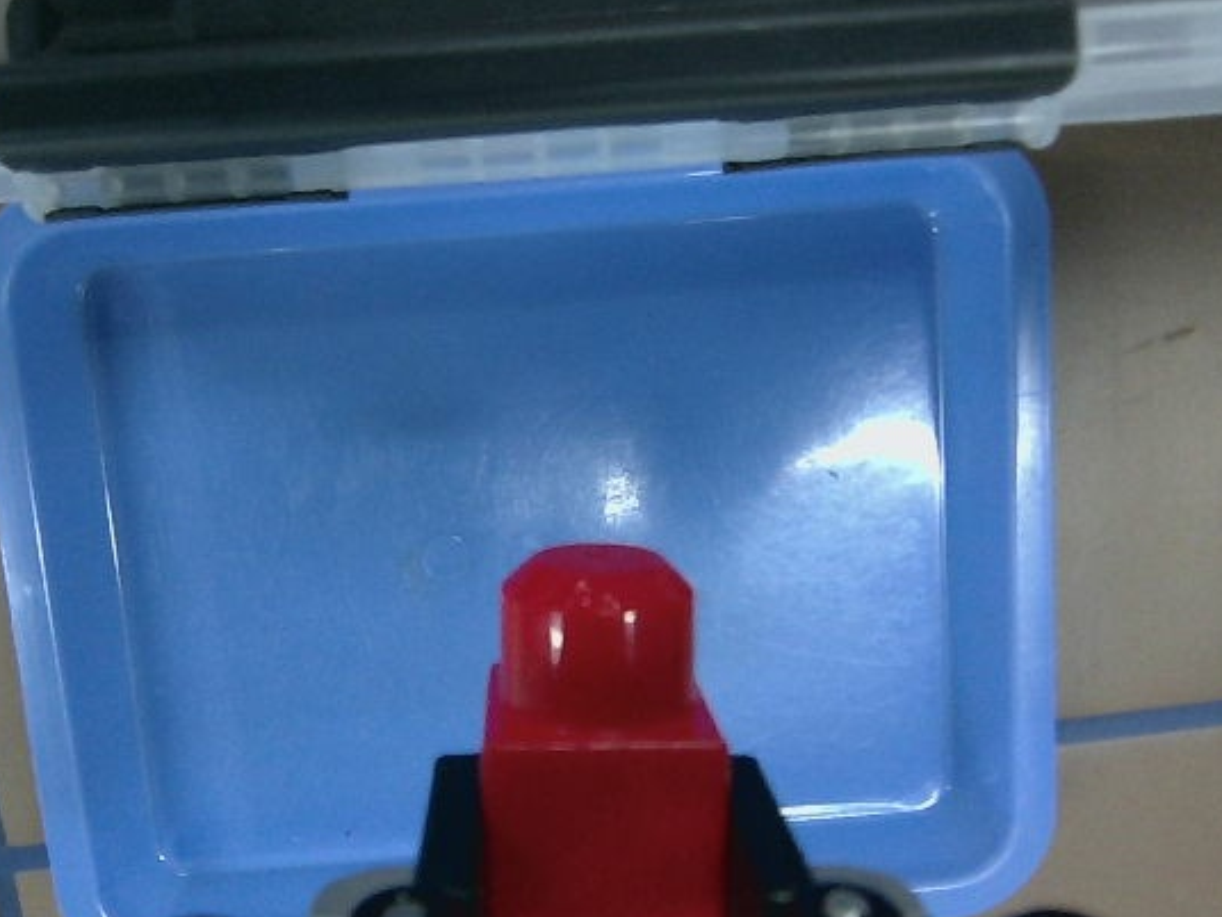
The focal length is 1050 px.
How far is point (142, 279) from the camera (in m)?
0.341
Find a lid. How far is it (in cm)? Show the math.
Pixel: (283, 427)
Endpoints: (9, 586), (1049, 530)
Size in pixels = √((1049 − 9)² + (586 − 530)²) = 1042 px
True size ≈ 33.4 cm
Depth = focal length × true size / size in pixels = 1050 × 33.4 / 1042 = 33.7 cm
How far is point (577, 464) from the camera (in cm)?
35.5
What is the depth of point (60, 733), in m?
0.341
